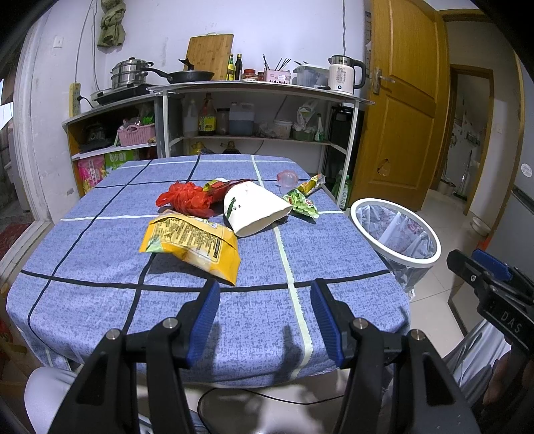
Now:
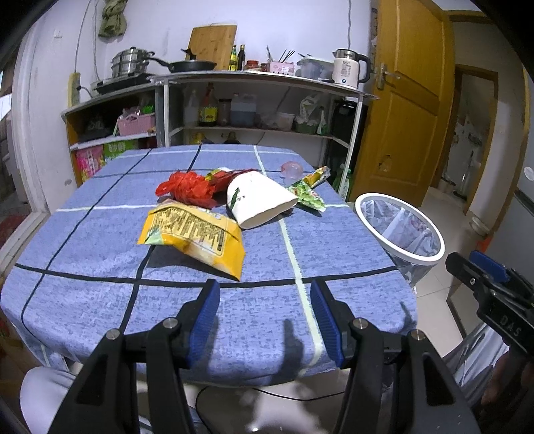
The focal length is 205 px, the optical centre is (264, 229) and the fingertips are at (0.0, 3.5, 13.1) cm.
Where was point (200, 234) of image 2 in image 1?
[197, 242]
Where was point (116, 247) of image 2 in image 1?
[119, 255]
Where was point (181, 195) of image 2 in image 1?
[180, 205]
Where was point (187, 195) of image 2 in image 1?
[186, 205]
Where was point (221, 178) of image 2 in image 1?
[218, 188]
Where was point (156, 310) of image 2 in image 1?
[156, 313]
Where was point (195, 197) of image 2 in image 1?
[193, 207]
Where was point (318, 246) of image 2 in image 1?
[311, 252]
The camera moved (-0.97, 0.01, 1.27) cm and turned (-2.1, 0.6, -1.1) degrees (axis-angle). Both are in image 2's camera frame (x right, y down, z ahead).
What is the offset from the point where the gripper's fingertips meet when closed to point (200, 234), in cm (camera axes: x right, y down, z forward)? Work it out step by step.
Same point in image 1: (197, 242)
Lens distortion: small
With the camera's turn undone = (197, 242) rotated by (2.1, -0.6, 1.1) degrees = (195, 233)
Shift in x = 195 - 200 = -5 px, too small to triangulate
Depth ~ 19.1 cm
Right of the camera = (x - centre x) * depth / focal length = (200 - 264) * 19.1 / 205 = -6.0 cm
Down from the camera = (y - centre y) * depth / focal length = (234 - 229) * 19.1 / 205 = 0.5 cm
From the fingertips = (right, down, depth) - fingertips = (-6.0, 0.5, 19.1) - (0.0, 3.5, 13.1) = (-6.0, -3.0, 6.0) cm
Is that point where the fingertips would close? no
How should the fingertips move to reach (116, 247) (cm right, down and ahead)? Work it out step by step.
Same point in image 1: (119, 255)
Lens distortion: too large to triangulate
Depth ~ 20.8 cm
Right of the camera ~ -18.5 cm
Down from the camera ~ 2.4 cm
From the fingertips = (right, down, depth) - fingertips = (-18.5, 2.4, 20.8) - (0.0, 3.5, 13.1) = (-18.5, -1.1, 7.7) cm
Is that point where the fingertips would close? no
